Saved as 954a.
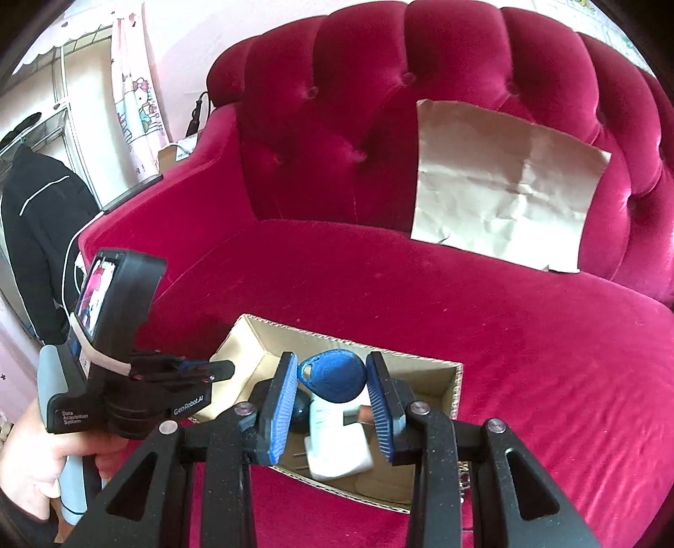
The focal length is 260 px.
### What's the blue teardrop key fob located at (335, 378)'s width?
Approx. 2.7 centimetres

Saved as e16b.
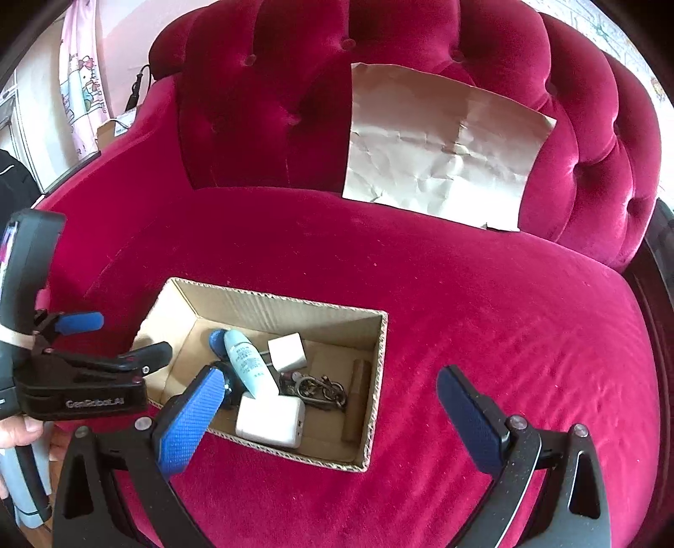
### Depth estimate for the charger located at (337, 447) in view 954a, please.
Approx. 18.5 centimetres

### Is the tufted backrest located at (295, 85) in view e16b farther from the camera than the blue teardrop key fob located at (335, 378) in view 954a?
Yes

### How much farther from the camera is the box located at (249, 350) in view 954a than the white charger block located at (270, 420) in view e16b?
8.4 centimetres

